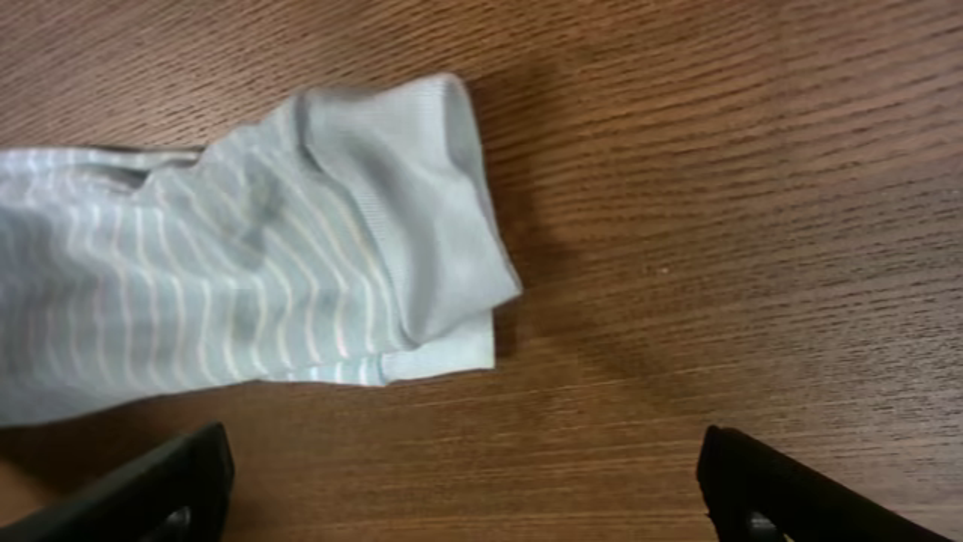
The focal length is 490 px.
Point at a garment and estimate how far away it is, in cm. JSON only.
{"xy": [286, 256], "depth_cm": 16.0}
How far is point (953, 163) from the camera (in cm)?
11.7
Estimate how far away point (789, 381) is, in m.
0.139
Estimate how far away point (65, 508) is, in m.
0.061
